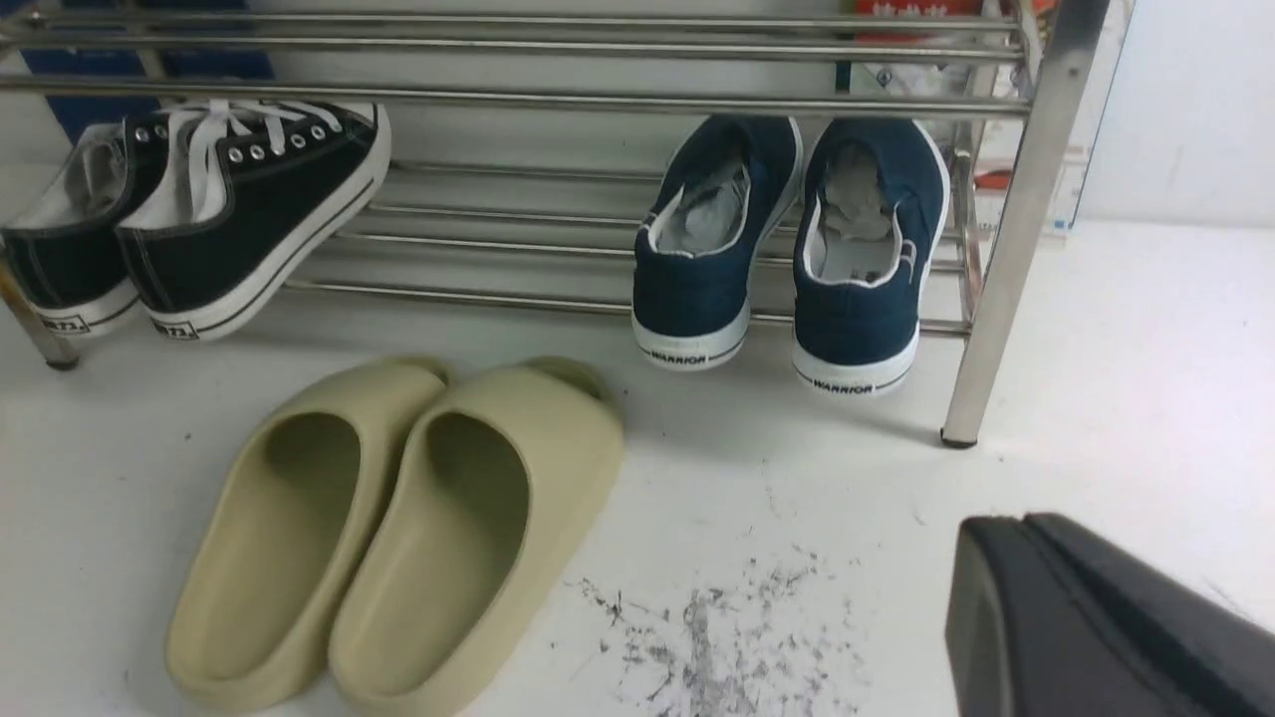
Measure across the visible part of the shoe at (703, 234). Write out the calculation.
Physical size ~ 6.7 cm
Edges: (649, 214), (755, 253)
Size in the image = sqrt((755 - 649)**2 + (253 - 214)**2) = 113 px
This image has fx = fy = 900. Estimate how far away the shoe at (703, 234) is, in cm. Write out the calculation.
Depth = focal length * physical size / size in the image = 900 * 6.7 / 113 = 53.4 cm
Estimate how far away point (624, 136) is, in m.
0.76
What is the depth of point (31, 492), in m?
0.60
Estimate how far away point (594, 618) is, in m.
0.50
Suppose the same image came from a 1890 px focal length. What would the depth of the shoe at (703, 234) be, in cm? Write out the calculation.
Depth = focal length * physical size / size in the image = 1890 * 6.7 / 113 = 112.1 cm
